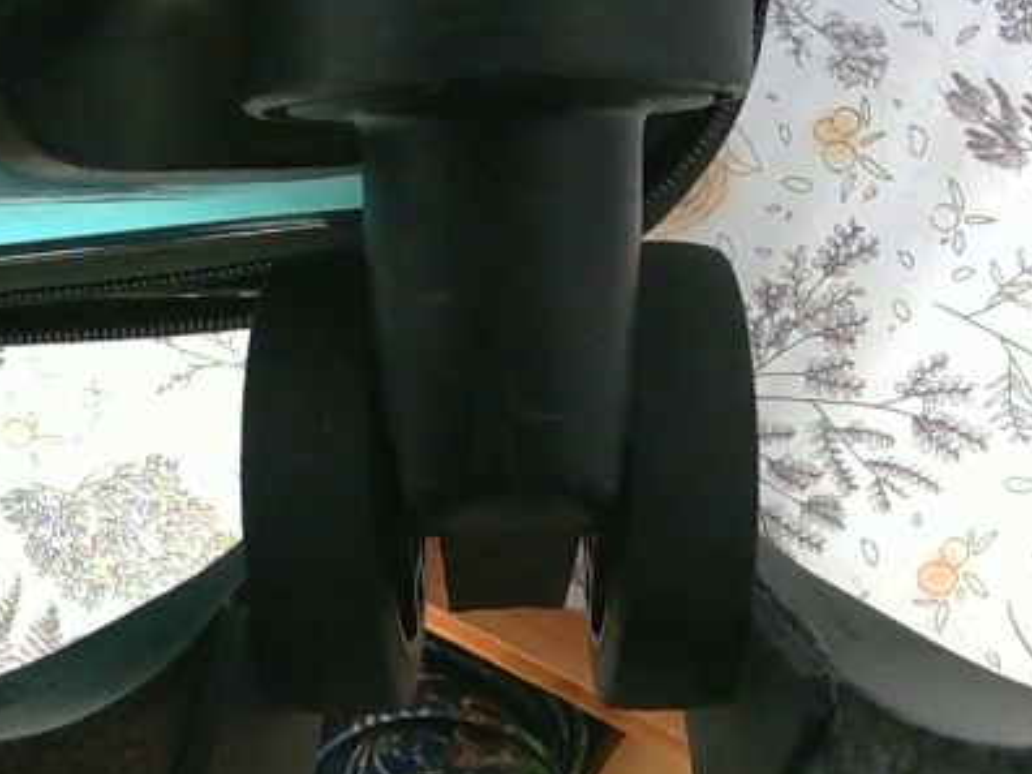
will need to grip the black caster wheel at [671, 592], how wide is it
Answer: About 1.3 cm.
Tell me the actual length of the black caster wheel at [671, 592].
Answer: Best guess, 4.8 cm.
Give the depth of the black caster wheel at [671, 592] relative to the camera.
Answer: Estimated at 9.9 cm.
